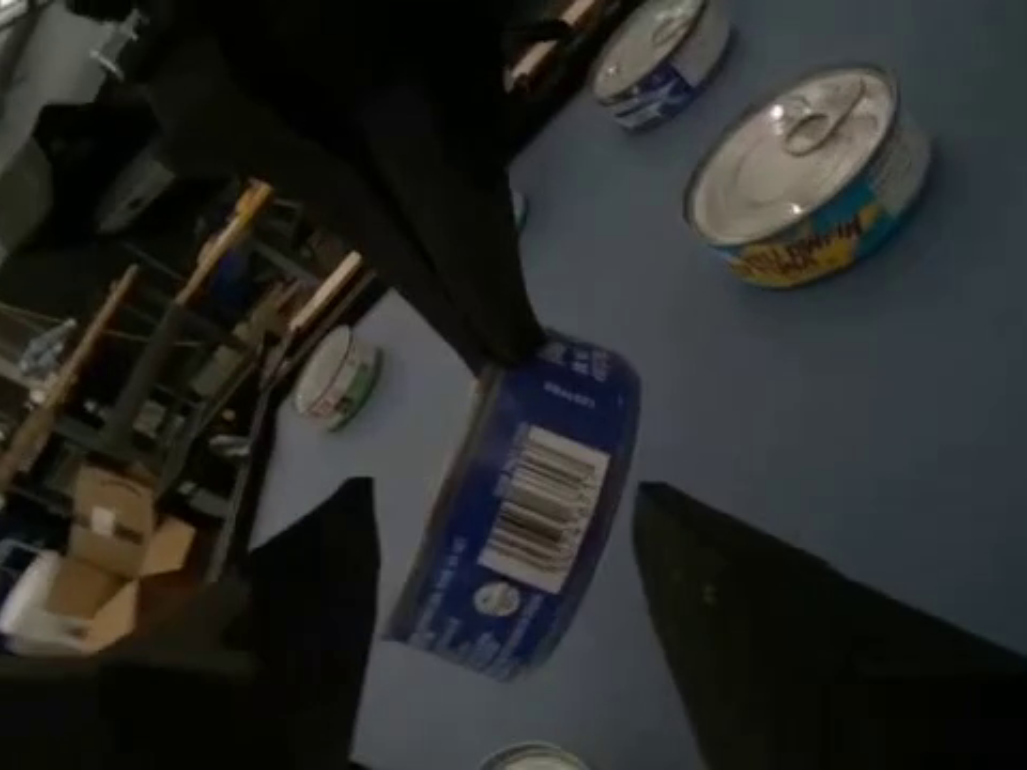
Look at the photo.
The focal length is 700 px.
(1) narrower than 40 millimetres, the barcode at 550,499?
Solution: Yes.
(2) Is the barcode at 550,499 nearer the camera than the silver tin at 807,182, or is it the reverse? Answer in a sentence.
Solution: It's the barcode.
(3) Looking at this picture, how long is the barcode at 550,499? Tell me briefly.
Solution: 29 millimetres.
